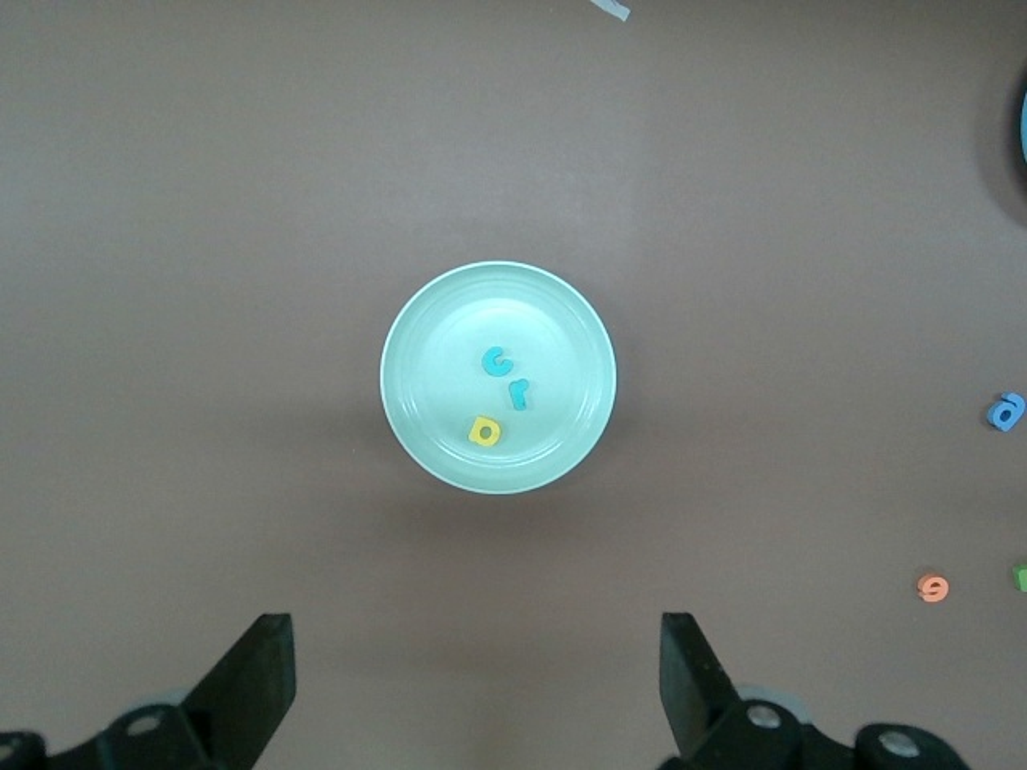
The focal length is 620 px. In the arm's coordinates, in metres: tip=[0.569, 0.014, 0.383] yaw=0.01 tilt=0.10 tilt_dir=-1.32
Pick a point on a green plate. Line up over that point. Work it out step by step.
Green plate: pixel (434, 369)
Going straight down, the gripper lands at: (496, 382)
Gap right in the picture ≈ -0.053 m
Gap up in the picture ≈ 0.013 m
Picture right, in the arm's axes = (cos(yaw), sin(yaw)) = (cos(0.01), sin(0.01)) = (1.000, 0.010)
Picture up, in the arm's axes = (-sin(yaw), cos(yaw)) = (-0.010, 1.000)
Move = gap right × picture right + gap up × picture up = -0.053 × (1.000, 0.010) + 0.013 × (-0.010, 1.000) = (-0.053, 0.012) m
Goal = tip + move = (0.569, 0.014) + (-0.053, 0.012) = (0.516, 0.026) m
Length of the move = √((-0.053)² + 0.012²) = 0.054 m
Lined up before moving (within 0.02 m)? 0.054 ≥ 0.02, so no
